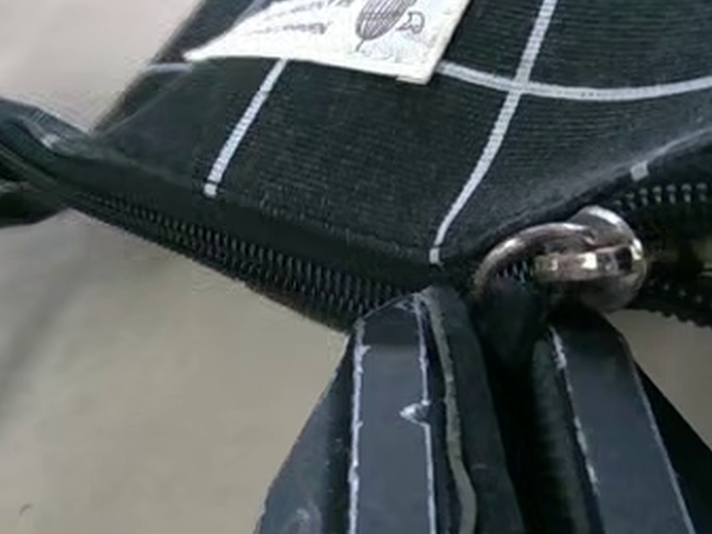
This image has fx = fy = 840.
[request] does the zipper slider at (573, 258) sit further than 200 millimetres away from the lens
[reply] No.
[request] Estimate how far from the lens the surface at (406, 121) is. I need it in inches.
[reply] 4.7 inches.
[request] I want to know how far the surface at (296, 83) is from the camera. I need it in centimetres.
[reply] 13.4 centimetres.
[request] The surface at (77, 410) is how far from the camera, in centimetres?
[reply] 17.7 centimetres.
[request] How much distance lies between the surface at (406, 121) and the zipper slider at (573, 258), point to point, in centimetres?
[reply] 4.9 centimetres.
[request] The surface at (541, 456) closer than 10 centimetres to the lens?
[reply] Yes.
